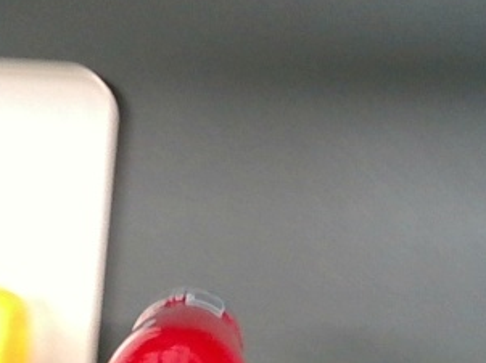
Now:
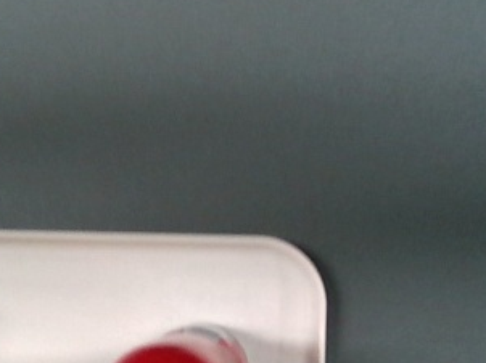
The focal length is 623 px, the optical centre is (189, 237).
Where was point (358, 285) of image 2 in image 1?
[140, 110]
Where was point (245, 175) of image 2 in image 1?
[69, 31]
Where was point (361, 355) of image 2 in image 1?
[138, 159]
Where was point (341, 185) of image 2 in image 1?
[135, 41]
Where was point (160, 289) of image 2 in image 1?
[3, 108]
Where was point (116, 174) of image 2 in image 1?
out of view
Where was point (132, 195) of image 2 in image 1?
out of view
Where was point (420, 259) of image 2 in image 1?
[184, 95]
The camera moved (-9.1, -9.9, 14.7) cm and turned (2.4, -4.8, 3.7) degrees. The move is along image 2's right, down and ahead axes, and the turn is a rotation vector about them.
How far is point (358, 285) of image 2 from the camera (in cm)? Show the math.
Same point in image 1: (140, 110)
Lens distortion: small
Corrected for the turn = (140, 110) rotated by (-2.4, 4.8, -3.7) degrees = (185, 139)
Disparity in x = 185 - 358 = -173 px
Pixels from centre = 185 - 189 = -4 px
Depth = (focal length × move right - pixels from centre × move ahead) / disparity = (623 × (-9.1) - (-4) × 14.7) / (-173) = (-5669.3 - (-58.8)) / (-173) = -5610.5 / (-173) = 32.4 cm
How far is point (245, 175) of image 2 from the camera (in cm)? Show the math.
Same point in image 1: (69, 31)
Lens distortion: small
Corrected for the turn = (69, 31) rotated by (-2.4, 4.8, -3.7) degrees = (112, 68)
Disparity in x = 112 - 245 = -133 px
Pixels from centre = 112 - 189 = -77 px
Depth = (focal length × move right - pixels from centre × move ahead) / disparity = (623 × (-9.1) - (-77) × 14.7) / (-133) = (-5669.3 - (-1131.9)) / (-133) = -4537.4 / (-133) = 34.1 cm
